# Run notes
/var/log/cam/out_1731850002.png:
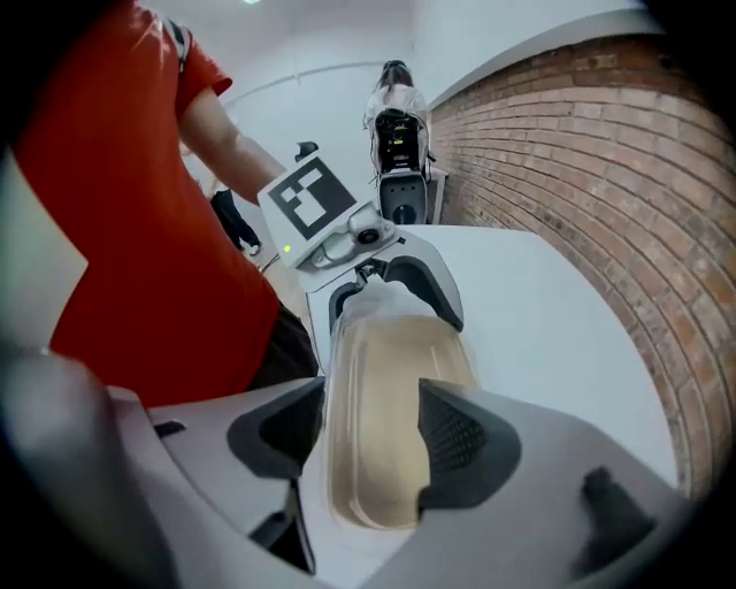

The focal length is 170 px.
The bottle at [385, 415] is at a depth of 144 mm.
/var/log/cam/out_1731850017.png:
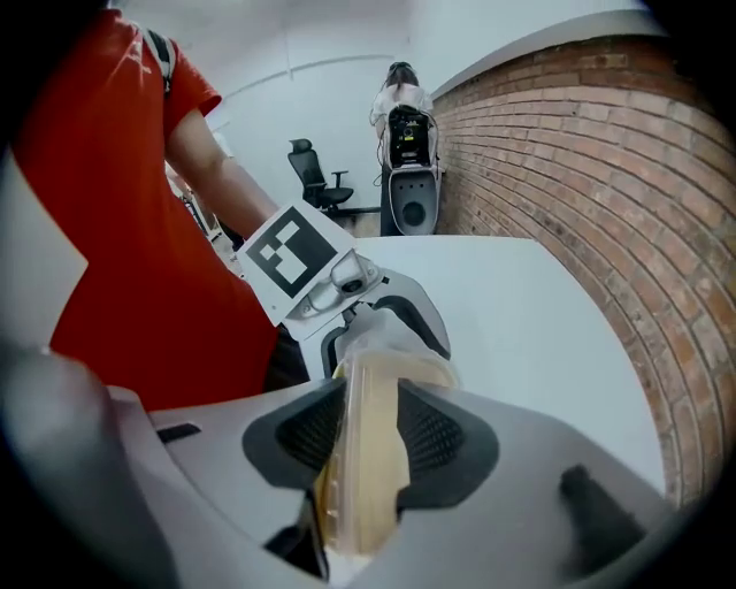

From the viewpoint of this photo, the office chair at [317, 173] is 2107 mm away.
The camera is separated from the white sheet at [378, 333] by 260 mm.
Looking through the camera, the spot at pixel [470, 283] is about 320 mm away.
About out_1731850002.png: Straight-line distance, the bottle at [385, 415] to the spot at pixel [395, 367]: 47 mm.
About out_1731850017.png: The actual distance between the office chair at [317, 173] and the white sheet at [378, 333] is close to 2674 mm.
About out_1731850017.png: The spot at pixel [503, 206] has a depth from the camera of 726 mm.
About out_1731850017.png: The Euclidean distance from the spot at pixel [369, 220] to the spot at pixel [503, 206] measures 2073 mm.
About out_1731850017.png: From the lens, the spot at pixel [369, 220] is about 2549 mm away.
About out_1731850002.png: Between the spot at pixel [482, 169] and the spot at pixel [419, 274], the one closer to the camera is the spot at pixel [419, 274].
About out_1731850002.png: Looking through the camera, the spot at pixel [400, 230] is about 162 mm away.
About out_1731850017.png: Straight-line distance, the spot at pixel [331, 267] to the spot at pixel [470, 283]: 297 mm.
